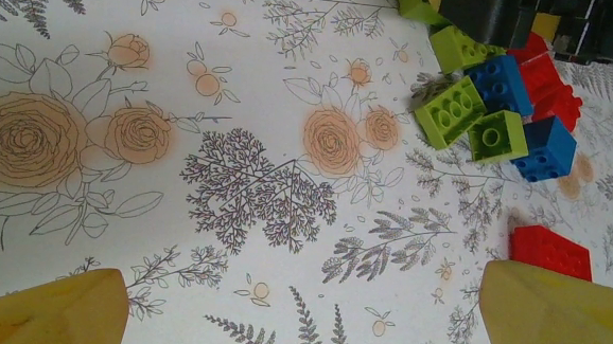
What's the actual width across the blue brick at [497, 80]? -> 3.1cm
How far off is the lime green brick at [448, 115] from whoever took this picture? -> 28.1cm
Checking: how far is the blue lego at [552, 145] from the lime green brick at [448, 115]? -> 9.5cm
